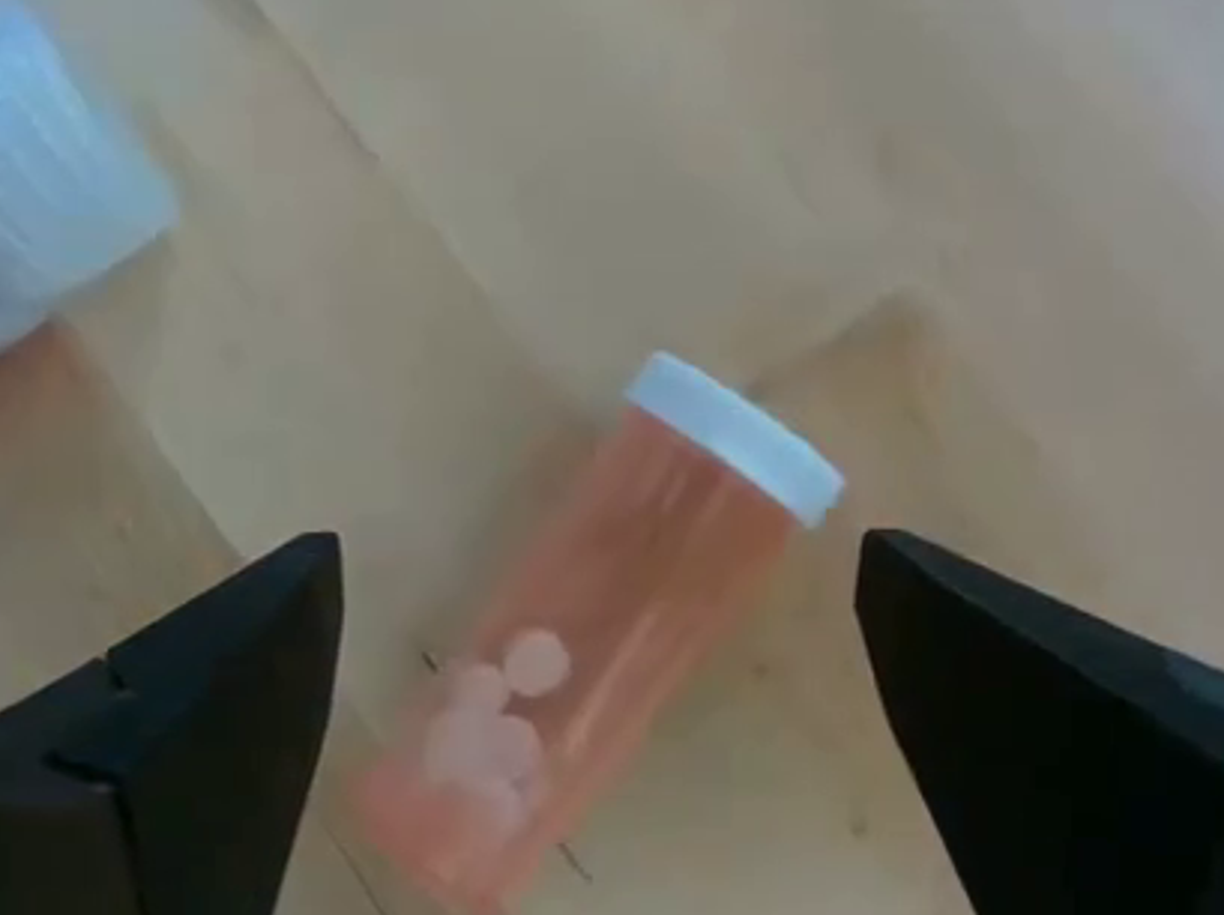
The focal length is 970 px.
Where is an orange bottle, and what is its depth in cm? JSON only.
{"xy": [585, 644], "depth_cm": 11.2}
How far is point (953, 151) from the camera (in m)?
0.124
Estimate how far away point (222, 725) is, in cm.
7.0
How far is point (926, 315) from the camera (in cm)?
12.3
